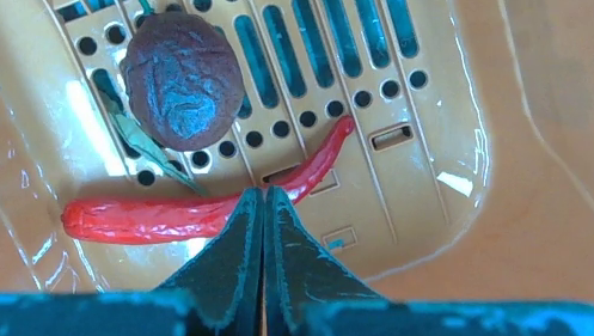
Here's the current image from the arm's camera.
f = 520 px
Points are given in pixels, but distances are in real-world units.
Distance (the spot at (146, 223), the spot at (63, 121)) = 2.8 in.
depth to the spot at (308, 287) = 3.2 in.
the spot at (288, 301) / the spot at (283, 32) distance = 8.3 in.
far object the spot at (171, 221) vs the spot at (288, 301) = The spot at (171, 221).
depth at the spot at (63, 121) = 10.4 in.
